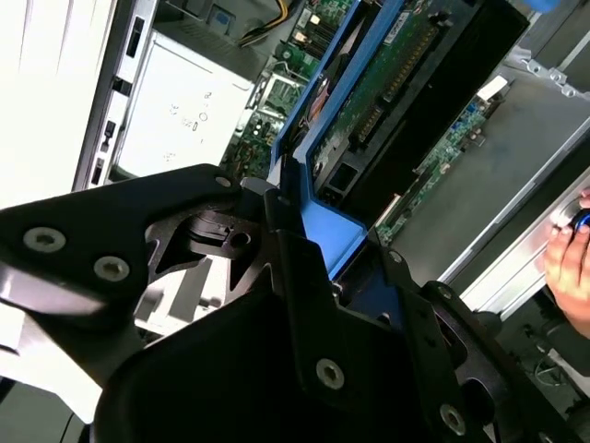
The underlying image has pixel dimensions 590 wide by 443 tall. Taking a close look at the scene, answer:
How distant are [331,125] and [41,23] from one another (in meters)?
0.222

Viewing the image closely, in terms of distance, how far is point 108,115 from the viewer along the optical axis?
273 mm

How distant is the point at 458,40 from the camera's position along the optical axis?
10.4 centimetres

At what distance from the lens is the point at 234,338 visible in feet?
0.233

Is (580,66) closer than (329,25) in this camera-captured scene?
Yes

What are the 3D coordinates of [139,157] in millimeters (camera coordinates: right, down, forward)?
(-127, -51, 300)

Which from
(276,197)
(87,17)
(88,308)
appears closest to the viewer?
(88,308)

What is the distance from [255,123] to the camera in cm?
42.5

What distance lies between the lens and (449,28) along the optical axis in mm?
106

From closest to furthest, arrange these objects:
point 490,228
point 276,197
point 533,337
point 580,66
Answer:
point 276,197
point 580,66
point 490,228
point 533,337

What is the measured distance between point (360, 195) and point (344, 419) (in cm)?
8.3

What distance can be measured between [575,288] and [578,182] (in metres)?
0.294

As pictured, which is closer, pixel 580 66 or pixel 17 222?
pixel 17 222

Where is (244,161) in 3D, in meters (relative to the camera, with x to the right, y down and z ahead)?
(-0.060, -0.072, 0.448)

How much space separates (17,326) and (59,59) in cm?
25.4

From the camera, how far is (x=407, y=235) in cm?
47.4

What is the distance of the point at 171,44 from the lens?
256 millimetres

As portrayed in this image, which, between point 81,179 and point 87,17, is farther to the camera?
point 81,179

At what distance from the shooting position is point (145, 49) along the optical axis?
253 millimetres

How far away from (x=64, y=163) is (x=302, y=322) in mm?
294

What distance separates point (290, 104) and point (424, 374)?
375 mm

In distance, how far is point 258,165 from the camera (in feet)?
1.456

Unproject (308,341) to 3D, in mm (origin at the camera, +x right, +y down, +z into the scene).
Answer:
(3, 23, 70)
